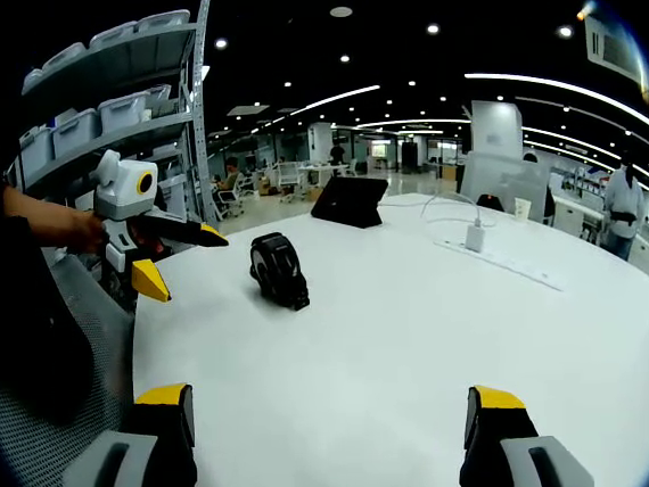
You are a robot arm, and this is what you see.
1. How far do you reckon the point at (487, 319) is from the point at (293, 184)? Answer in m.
4.97 m
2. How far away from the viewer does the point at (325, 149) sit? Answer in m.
5.54 m
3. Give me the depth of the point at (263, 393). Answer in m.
0.18 m
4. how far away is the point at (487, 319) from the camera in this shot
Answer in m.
0.24 m
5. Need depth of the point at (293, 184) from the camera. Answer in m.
4.95 m
